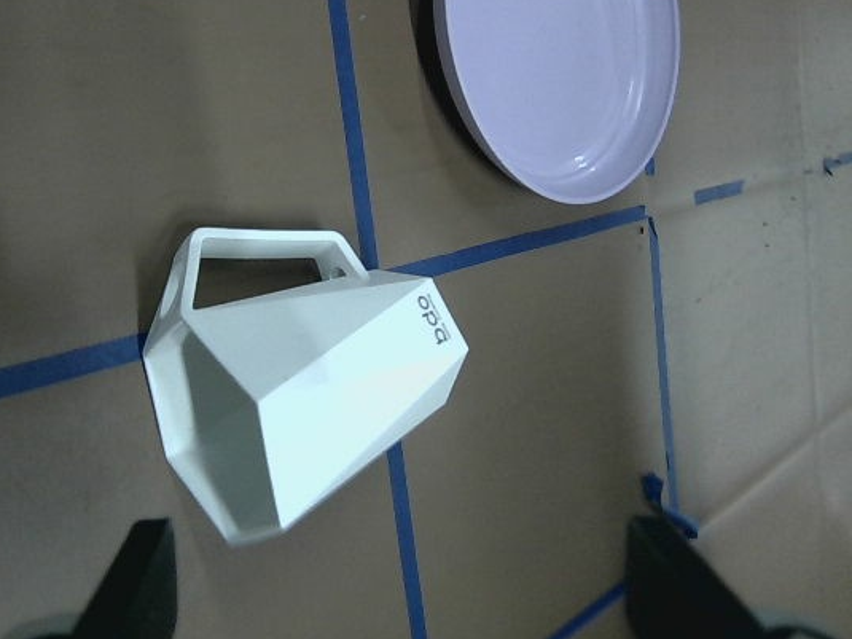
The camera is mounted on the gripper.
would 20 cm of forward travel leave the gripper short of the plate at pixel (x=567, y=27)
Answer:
Yes
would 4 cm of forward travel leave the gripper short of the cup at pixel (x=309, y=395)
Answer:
Yes
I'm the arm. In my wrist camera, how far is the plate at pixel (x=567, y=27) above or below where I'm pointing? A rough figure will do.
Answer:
16 cm up
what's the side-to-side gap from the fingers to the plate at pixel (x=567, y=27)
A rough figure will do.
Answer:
11 cm right
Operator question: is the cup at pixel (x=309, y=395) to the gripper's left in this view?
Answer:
Yes
